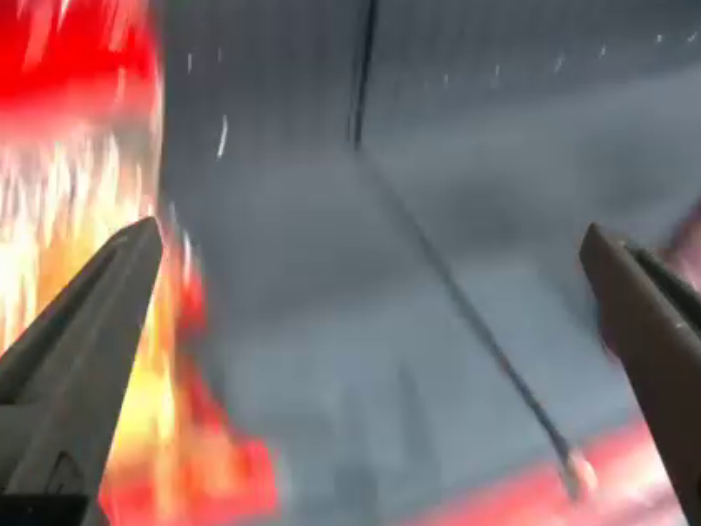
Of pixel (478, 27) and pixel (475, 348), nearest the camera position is pixel (475, 348).
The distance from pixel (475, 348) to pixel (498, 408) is 4.2 cm.
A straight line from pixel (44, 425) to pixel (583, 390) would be 32.9 cm long.
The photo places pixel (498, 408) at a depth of 32.7 cm.
